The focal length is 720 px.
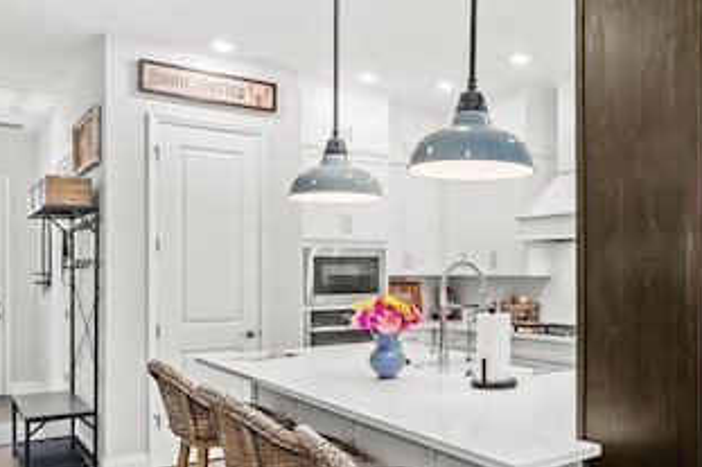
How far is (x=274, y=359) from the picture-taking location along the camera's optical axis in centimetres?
387

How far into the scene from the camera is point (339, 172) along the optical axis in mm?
3687

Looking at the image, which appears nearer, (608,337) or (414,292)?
(608,337)

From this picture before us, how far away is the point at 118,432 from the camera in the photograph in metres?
4.90

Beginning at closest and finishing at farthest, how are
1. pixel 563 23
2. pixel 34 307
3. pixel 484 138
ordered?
pixel 484 138, pixel 563 23, pixel 34 307

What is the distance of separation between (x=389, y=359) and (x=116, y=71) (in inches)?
117

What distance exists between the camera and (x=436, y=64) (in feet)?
17.1

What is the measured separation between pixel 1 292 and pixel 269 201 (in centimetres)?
420

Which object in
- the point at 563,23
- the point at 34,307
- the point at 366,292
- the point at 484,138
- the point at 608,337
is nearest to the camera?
the point at 608,337

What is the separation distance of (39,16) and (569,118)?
3417 mm

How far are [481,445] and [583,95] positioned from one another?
98cm

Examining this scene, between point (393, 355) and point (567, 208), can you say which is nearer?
point (393, 355)

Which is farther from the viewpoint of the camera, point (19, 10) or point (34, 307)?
point (34, 307)

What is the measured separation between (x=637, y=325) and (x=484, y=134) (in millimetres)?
1134

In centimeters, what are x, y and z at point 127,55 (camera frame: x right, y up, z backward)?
(-136, 112, -502)

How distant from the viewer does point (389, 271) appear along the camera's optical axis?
611 cm

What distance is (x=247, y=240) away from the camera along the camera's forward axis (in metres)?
5.37

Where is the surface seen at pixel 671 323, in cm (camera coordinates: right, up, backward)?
(76, -21, -160)

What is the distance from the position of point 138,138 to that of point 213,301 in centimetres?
116

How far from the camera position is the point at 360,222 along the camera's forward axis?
231 inches

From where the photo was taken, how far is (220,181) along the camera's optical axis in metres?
5.27

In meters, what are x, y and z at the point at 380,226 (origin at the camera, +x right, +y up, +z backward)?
(0.26, 0.05, -5.94)

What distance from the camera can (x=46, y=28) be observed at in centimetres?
491
